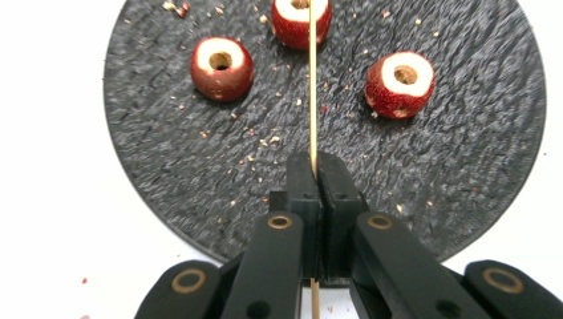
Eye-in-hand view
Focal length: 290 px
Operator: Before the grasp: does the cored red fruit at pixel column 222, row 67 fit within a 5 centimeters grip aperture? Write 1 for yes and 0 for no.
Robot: 1
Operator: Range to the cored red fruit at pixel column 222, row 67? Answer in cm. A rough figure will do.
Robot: 14 centimeters, roughly.
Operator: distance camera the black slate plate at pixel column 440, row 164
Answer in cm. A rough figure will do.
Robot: Depth: 13 centimeters.
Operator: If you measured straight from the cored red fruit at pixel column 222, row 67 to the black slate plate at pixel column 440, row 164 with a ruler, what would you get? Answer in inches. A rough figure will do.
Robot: That's roughly 4 inches.
